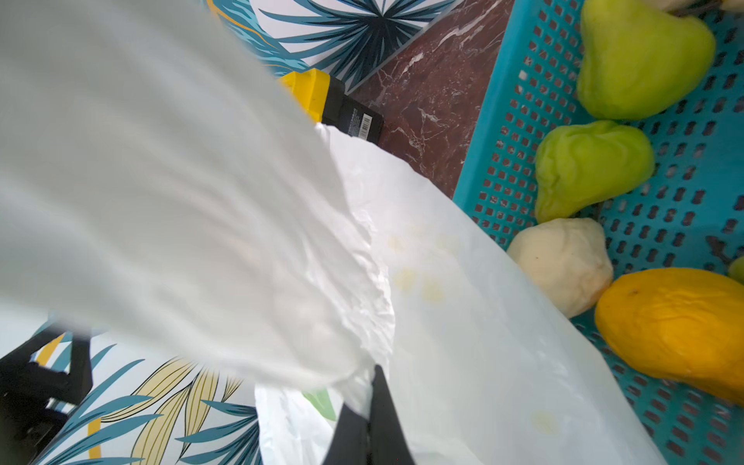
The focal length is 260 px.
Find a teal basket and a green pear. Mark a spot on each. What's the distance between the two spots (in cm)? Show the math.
Teal basket: at (665, 223), depth ≈ 19.9 cm
Green pear: at (595, 159), depth ≈ 18.8 cm
Offset in the image plane ≈ 7.7 cm
Depth offset = 19.9 - 18.8 = 1.1 cm
Distance = √(offset in the image plane² + depth offset²) = √(7.7² + 1.1²) = 7.8 cm
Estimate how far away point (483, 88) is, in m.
0.343
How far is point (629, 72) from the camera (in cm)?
18.1
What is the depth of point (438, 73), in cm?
40.8
